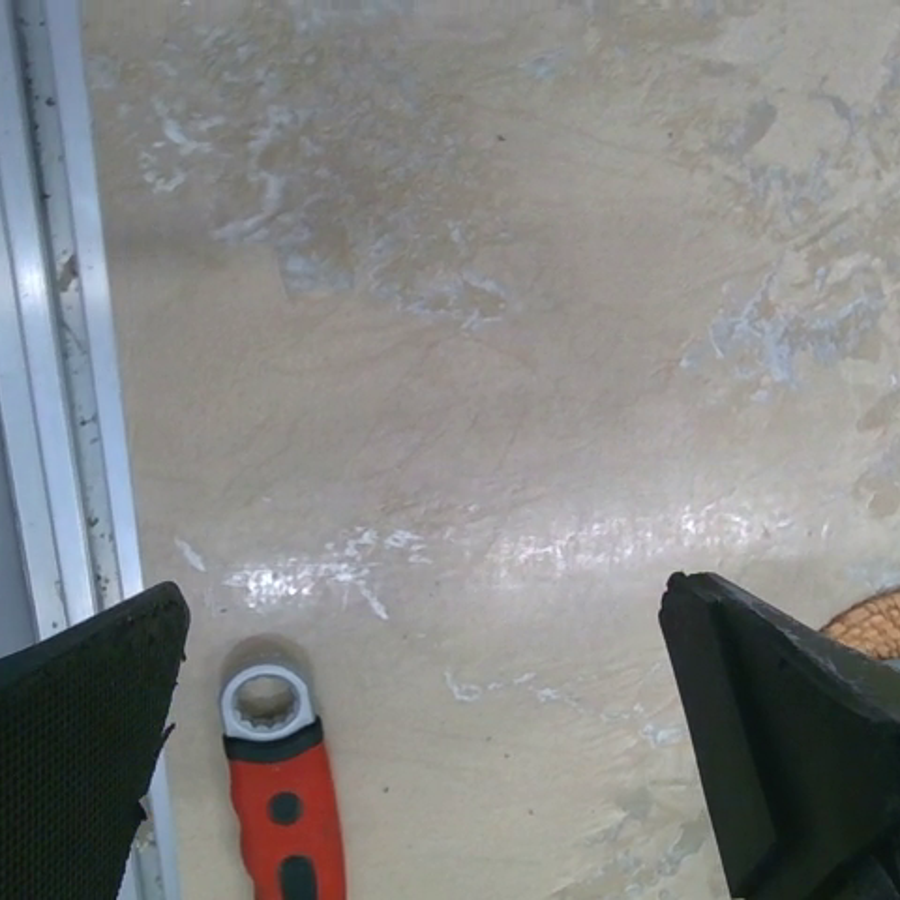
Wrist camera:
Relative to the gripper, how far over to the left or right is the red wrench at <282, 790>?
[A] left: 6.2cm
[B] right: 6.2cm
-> [A] left: 6.2cm
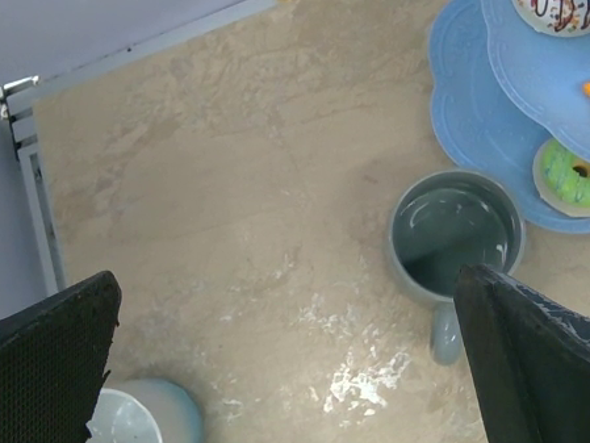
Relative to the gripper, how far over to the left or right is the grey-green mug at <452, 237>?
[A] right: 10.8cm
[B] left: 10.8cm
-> [A] right: 10.8cm
